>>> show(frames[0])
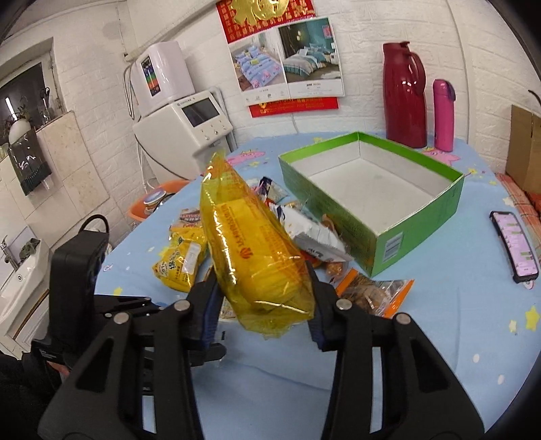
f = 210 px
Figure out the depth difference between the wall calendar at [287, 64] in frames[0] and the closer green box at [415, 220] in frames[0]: around 39.2 cm
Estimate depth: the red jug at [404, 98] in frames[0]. around 38.2 cm
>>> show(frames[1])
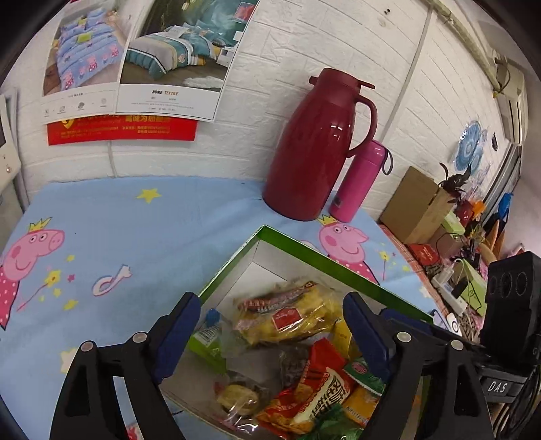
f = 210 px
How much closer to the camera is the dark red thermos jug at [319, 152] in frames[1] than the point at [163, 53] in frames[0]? 23.6 cm
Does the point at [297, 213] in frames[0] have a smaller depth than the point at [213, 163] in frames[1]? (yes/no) yes
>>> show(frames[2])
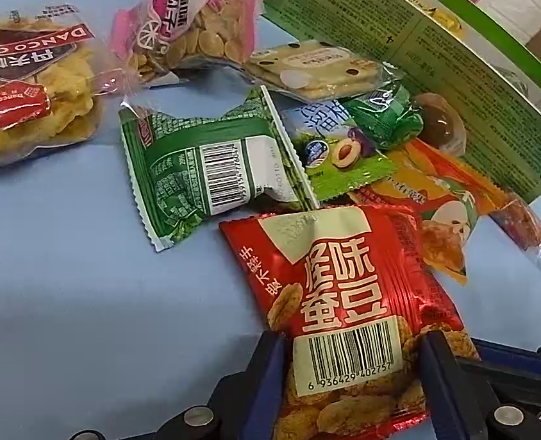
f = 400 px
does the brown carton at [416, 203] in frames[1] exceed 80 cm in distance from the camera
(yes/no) no
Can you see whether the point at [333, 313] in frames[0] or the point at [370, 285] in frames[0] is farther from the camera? the point at [370, 285] in frames[0]
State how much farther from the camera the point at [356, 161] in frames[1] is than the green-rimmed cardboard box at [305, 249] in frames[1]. around 14.0 cm
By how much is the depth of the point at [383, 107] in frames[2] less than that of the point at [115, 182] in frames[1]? 14.0 cm
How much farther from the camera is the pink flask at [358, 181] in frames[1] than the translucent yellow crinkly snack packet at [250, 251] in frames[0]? 30.7 cm
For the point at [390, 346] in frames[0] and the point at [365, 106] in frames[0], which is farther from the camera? the point at [365, 106] in frames[0]
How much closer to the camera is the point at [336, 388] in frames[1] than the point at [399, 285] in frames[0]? 2.1 cm
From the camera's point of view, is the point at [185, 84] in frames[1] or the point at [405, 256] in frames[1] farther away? the point at [405, 256] in frames[1]
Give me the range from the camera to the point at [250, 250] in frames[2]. around 13.3 cm
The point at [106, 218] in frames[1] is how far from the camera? around 26.3 cm
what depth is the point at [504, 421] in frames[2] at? around 6.4 cm
